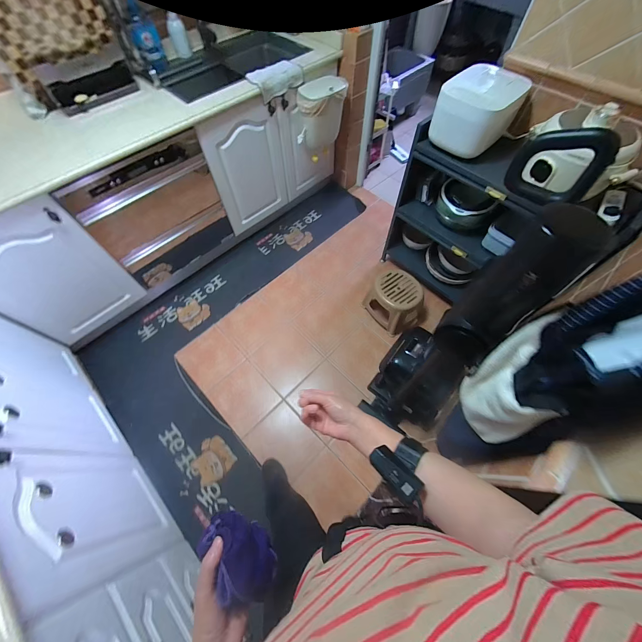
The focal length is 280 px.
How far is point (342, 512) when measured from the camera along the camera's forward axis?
43.18 inches

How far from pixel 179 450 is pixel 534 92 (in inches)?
76.56

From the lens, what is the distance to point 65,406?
3.249 feet

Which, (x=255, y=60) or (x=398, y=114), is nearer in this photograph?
(x=255, y=60)

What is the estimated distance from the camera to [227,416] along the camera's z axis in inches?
51.42

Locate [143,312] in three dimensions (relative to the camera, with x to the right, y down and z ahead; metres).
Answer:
(-0.992, -0.045, 1.538)

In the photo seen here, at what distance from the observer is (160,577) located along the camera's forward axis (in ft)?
2.52

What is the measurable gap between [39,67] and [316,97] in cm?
101.6

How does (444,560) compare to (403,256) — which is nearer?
(444,560)

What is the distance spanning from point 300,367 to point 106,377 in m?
0.97

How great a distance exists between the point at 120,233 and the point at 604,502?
218.6 cm

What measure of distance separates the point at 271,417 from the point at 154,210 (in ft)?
5.04

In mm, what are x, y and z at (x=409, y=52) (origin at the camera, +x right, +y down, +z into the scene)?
(649, -1981, 2030)

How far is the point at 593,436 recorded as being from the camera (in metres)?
0.38

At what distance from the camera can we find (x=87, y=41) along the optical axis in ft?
3.28

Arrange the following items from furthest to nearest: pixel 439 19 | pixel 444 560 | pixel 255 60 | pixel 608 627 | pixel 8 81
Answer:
pixel 439 19
pixel 255 60
pixel 8 81
pixel 444 560
pixel 608 627

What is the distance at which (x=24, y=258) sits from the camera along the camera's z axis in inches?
39.26

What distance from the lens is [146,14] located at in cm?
111.3

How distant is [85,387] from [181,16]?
1649 mm

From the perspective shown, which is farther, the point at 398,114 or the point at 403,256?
the point at 398,114

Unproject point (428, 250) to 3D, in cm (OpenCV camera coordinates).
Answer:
(56.5, -37.0, 144.7)

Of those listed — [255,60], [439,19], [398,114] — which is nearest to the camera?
[255,60]

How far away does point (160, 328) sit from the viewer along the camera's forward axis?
149.3 centimetres
